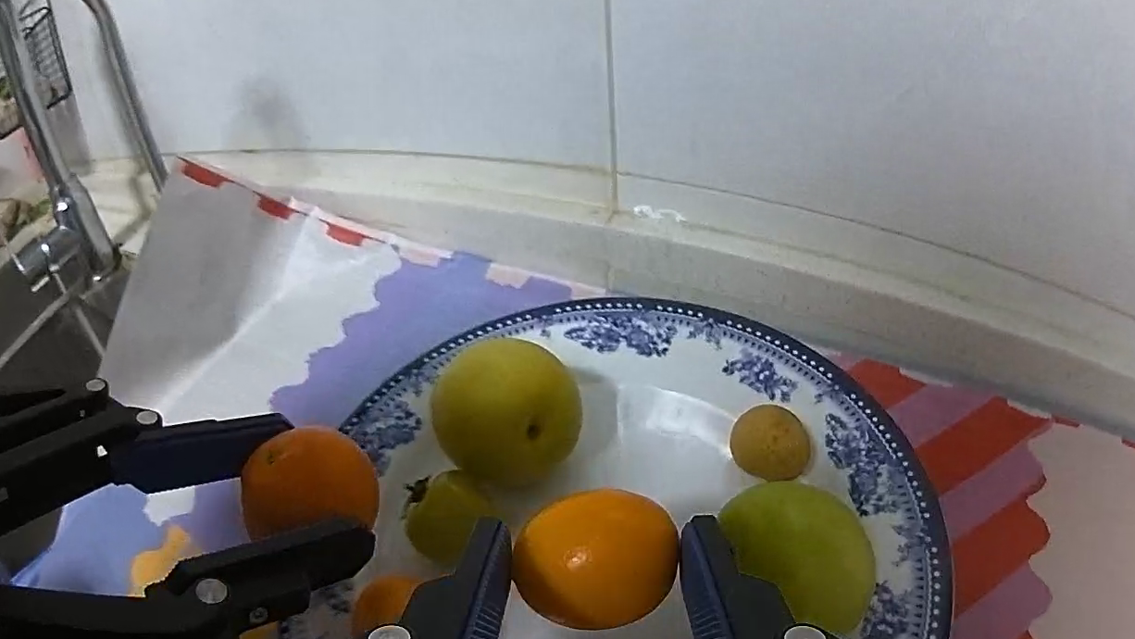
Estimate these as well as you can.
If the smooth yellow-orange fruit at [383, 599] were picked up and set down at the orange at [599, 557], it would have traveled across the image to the right.
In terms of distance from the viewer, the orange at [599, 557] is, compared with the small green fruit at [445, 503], closer.
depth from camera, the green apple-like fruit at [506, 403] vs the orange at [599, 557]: farther
